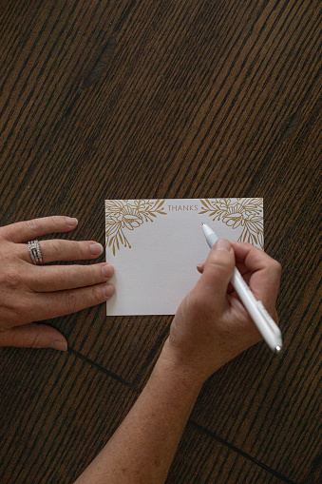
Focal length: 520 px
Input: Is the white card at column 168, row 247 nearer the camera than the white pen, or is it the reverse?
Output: white pen
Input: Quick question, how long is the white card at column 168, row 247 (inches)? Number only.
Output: 6
